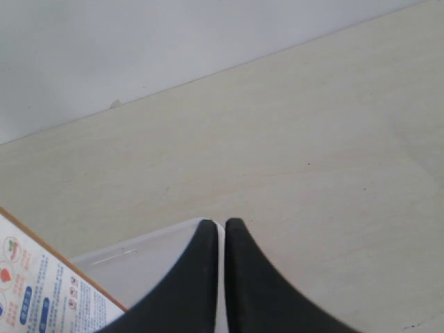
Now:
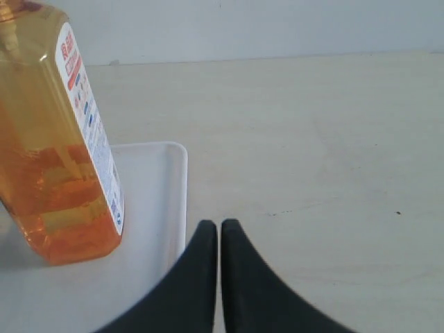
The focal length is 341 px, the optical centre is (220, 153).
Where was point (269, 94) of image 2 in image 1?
[315, 100]
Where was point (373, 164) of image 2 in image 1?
out of view
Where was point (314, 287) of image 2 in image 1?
out of view
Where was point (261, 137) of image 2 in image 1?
[325, 178]
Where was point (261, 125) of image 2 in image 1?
[320, 156]
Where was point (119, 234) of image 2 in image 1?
out of view
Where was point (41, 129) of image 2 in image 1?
out of view
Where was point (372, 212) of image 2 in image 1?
out of view
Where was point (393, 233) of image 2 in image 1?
out of view
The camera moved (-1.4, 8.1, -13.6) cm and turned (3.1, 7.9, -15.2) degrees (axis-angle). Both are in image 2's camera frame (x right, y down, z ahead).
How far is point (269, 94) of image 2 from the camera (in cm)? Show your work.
In image 1: (315, 100)
Lens distortion: small
Without the rotation = (315, 100) rotated by (-3.1, -7.9, 15.2) degrees = (274, 140)
Shift in y = 140 - 94 = 46 px
Pixels from centre = 140 - 153 = -13 px
Depth = (focal length * move down - pixels from centre * move ahead) / shift = (341 * 8.1 - (-13) * (-13.6)) / 46 = (2762.1 - 176.8) / 46 = 2585.3 / 46 = 56.2 cm
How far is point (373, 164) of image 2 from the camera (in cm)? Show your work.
In image 1: out of view, so can't triangulate
Estimated depth: about 40.0 cm
